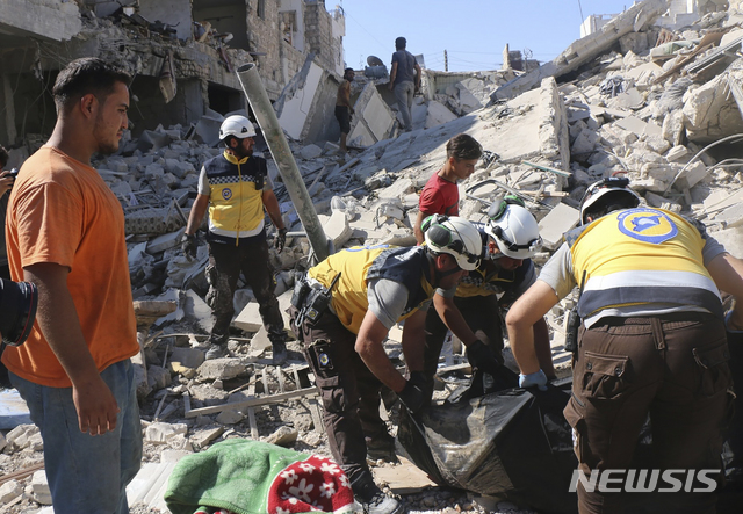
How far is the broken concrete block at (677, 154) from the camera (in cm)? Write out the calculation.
Edge pixels: (666, 160), (686, 147)
Real span ~ 30.7 cm
Apparent span = sqrt((686 - 666)**2 + (160 - 147)**2) = 24 px
Focal length ~ 560 px
Depth = focal length * real span / apparent span = 560 * 30.7 / 24 = 716.3 cm
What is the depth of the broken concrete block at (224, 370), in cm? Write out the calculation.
Edge pixels: (197, 369), (245, 368)
Real span ~ 36.9 cm
Apparent span = sqrt((245 - 197)**2 + (369 - 368)**2) = 48 px
Depth = focal length * real span / apparent span = 560 * 36.9 / 48 = 430.5 cm
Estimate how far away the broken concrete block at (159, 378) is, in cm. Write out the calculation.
Edge pixels: (158, 365), (158, 389)
Real span ~ 17.7 cm
Apparent span = 389 - 365 = 24 px
Depth = focal length * real span / apparent span = 560 * 17.7 / 24 = 413.0 cm
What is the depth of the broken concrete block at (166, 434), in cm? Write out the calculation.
Edge pixels: (145, 432), (187, 432)
Real span ~ 26.2 cm
Apparent span = 187 - 145 = 42 px
Depth = focal length * real span / apparent span = 560 * 26.2 / 42 = 349.3 cm
